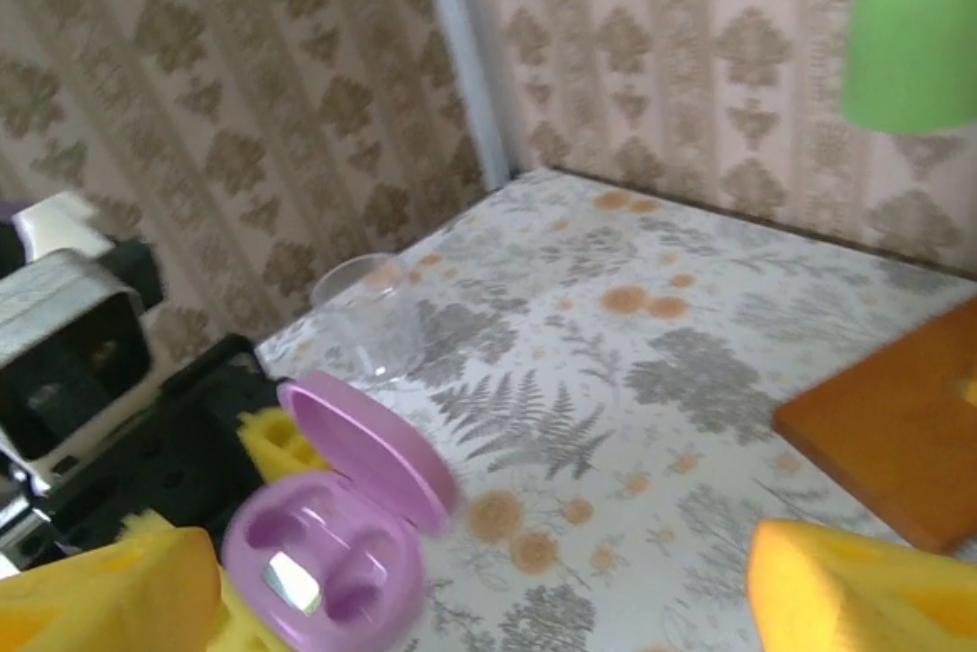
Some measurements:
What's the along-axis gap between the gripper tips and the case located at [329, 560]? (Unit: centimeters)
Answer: 5.5 centimeters
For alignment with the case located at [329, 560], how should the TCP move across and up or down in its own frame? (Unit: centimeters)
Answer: 3.8 centimeters to the left / 5.8 centimeters down
